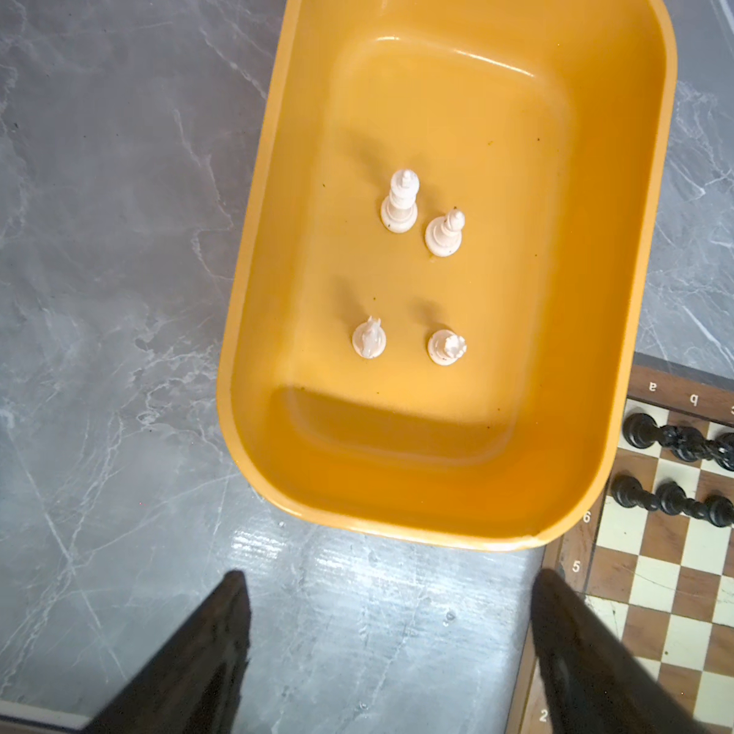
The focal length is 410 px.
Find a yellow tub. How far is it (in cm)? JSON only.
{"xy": [515, 98], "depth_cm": 23.6}
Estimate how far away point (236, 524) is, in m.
0.222
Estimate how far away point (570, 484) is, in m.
0.181
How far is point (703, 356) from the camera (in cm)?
24.7
